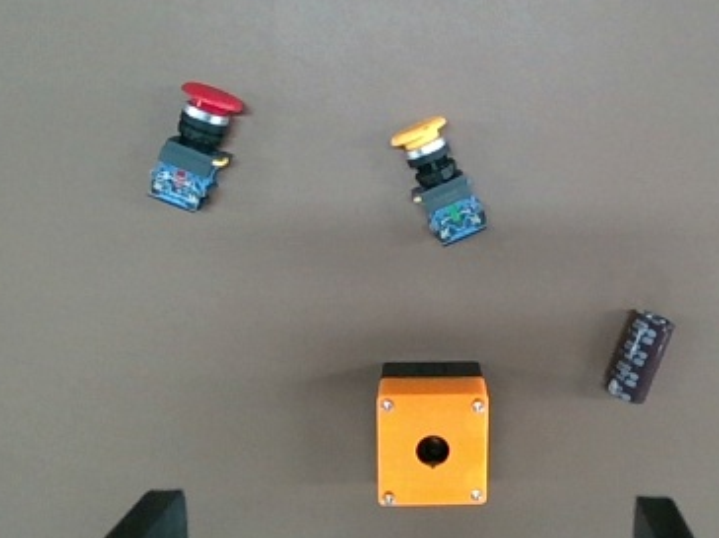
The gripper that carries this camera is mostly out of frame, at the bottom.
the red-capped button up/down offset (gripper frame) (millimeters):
108 up
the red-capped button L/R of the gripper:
left
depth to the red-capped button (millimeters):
482
